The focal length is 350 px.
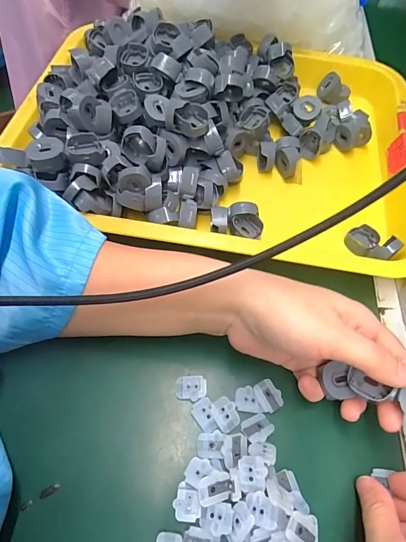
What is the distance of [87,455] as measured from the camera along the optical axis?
281mm

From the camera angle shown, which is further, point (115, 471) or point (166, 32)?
point (166, 32)

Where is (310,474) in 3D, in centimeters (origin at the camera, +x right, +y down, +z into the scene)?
(7.1, 13.4, 22.1)

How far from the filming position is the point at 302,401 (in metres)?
0.247

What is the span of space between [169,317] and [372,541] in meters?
0.164

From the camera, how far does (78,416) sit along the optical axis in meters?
0.280

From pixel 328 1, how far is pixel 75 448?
0.511 metres

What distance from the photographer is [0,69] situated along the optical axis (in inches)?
58.25

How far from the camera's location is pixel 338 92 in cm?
41.4

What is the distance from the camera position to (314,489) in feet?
0.705

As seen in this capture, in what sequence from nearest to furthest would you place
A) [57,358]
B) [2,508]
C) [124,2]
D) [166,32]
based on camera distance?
[2,508]
[57,358]
[166,32]
[124,2]

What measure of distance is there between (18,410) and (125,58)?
32.3 centimetres

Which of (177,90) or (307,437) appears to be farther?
(177,90)

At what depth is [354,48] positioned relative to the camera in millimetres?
440

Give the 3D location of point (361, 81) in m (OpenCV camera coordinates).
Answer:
(0.183, -0.217, 0.416)

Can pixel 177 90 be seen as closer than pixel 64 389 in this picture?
No

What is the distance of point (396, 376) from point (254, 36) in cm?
39.0

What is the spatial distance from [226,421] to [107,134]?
251mm

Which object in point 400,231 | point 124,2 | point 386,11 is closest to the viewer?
point 400,231

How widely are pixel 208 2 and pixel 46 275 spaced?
32.7 centimetres

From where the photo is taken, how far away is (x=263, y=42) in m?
0.397

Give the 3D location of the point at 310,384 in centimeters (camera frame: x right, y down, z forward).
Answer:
(7.0, 7.4, 22.2)

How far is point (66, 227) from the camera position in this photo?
0.240 meters
